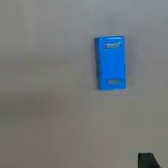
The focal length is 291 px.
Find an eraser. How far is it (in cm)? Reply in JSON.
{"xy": [110, 61], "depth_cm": 58.0}
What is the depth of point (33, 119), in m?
0.62
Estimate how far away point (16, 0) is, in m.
0.59
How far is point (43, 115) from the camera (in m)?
0.62
